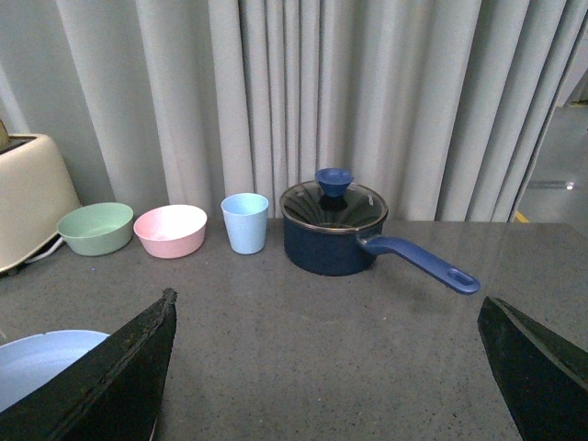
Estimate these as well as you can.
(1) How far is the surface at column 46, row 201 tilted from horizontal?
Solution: approx. 88 deg
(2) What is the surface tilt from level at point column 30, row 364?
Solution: approx. 37 deg
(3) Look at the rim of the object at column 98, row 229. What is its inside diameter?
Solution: approx. 4.3 inches
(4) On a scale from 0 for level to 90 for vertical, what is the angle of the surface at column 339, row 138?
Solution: approx. 87 deg
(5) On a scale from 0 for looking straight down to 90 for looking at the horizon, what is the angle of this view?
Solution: approx. 63 deg
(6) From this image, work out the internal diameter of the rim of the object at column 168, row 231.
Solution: approx. 4.3 inches
